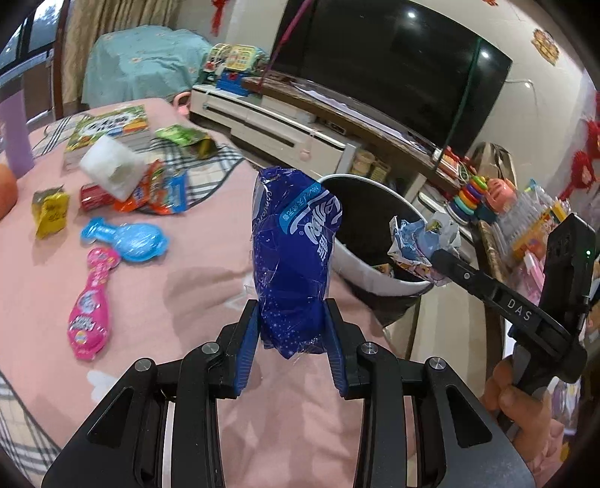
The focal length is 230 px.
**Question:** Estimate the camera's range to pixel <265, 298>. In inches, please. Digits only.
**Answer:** 4.3

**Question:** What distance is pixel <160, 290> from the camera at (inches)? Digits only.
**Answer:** 6.8

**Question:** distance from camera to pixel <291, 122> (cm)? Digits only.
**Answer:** 104.6

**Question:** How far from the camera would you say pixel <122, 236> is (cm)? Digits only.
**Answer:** 17.9

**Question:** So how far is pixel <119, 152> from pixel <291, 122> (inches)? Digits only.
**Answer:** 40.4

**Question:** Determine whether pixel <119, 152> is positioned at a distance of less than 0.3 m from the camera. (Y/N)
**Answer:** Y.

